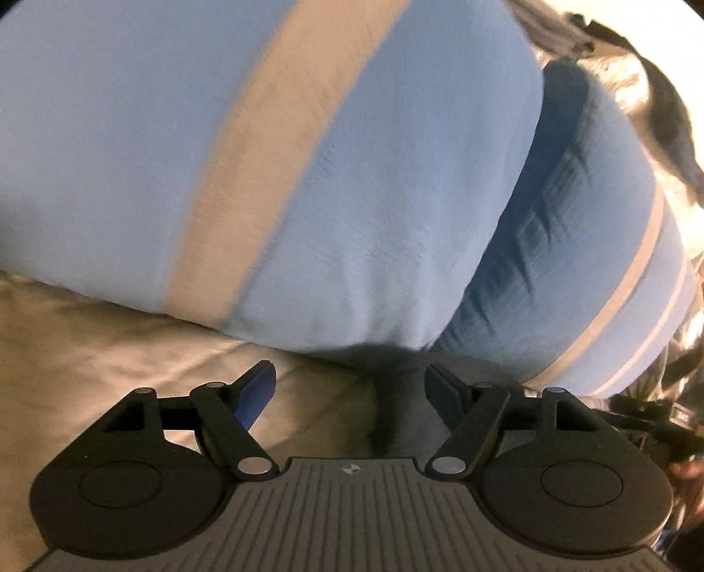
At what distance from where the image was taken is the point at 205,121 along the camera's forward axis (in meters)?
0.120

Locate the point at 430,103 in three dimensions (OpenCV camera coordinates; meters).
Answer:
(0.043, -0.105, 0.150)

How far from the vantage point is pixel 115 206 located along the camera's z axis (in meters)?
0.129

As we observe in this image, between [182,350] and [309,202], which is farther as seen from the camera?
[182,350]

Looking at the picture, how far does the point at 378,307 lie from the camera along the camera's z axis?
0.218 metres

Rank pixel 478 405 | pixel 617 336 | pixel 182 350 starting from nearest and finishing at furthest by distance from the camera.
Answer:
1. pixel 478 405
2. pixel 182 350
3. pixel 617 336

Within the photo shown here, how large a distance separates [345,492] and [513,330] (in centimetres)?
25.5

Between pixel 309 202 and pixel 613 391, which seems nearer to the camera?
pixel 309 202

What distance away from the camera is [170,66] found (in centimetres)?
9.8

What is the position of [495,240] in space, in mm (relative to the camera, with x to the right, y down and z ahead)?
(110, -43, 230)

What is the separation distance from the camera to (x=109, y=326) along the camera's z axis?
180 mm

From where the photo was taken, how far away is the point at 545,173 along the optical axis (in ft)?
0.655

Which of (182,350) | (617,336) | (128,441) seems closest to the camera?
(128,441)

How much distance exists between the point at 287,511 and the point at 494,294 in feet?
0.799

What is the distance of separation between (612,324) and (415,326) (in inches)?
11.21

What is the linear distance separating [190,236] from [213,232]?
1.3 centimetres

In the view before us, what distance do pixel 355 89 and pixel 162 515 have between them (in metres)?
0.170

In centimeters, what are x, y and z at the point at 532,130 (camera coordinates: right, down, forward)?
(13.4, -12.4, 19.1)

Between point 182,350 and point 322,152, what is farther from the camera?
point 182,350

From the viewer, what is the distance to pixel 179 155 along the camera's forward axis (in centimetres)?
12.5

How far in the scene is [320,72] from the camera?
123 mm

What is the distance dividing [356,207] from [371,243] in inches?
0.97

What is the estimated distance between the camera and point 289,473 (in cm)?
5.8
